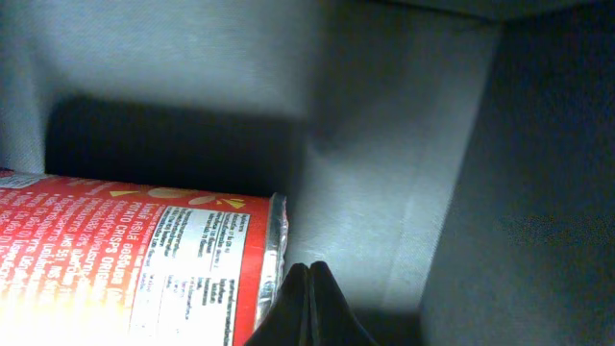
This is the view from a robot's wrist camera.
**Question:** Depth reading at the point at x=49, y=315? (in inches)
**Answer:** ~3.2 inches

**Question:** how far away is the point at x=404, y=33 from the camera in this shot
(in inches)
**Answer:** ~4.6 inches

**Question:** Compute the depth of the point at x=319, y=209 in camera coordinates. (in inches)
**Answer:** ~5.5 inches

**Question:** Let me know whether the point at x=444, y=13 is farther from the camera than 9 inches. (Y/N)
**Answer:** N

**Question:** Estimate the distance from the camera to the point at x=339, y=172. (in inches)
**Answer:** ~5.3 inches

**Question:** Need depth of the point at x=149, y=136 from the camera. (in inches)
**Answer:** ~5.0 inches

